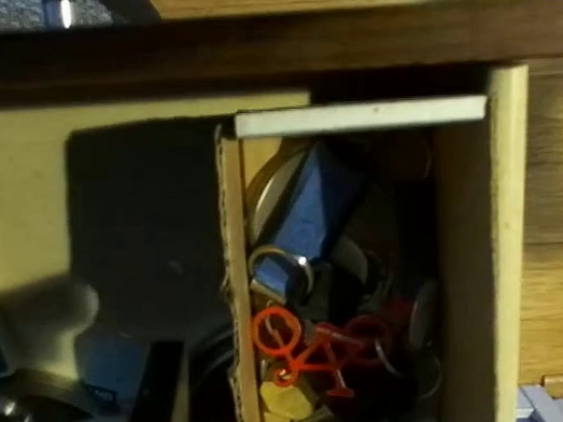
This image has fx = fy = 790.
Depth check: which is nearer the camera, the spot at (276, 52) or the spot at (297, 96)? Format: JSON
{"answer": "spot at (276, 52)"}

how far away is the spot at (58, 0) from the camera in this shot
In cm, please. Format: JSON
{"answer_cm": 26.6}

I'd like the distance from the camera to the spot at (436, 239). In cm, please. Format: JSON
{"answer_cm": 32.4}

